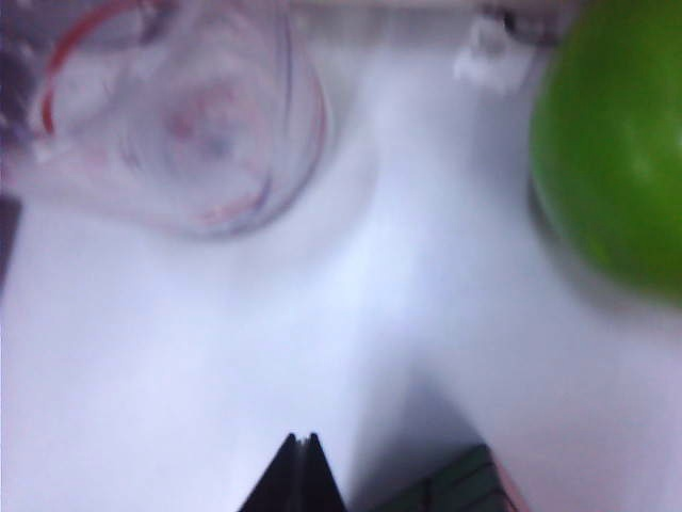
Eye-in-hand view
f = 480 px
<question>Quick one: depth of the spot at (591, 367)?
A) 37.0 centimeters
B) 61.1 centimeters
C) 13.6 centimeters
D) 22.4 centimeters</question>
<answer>C</answer>
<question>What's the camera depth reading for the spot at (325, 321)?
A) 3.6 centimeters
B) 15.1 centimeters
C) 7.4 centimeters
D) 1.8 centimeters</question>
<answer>B</answer>
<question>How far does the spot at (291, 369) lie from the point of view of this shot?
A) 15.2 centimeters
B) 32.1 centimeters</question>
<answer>A</answer>
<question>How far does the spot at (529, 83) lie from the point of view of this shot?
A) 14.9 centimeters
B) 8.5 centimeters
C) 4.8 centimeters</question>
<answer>A</answer>
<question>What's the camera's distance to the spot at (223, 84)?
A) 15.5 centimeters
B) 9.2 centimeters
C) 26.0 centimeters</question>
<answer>A</answer>
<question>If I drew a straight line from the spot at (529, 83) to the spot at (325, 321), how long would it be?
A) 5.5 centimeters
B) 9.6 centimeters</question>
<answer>B</answer>
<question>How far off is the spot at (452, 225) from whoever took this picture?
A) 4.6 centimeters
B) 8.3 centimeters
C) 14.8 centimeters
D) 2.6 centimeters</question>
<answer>C</answer>
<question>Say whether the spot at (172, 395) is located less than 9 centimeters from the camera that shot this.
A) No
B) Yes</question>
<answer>A</answer>
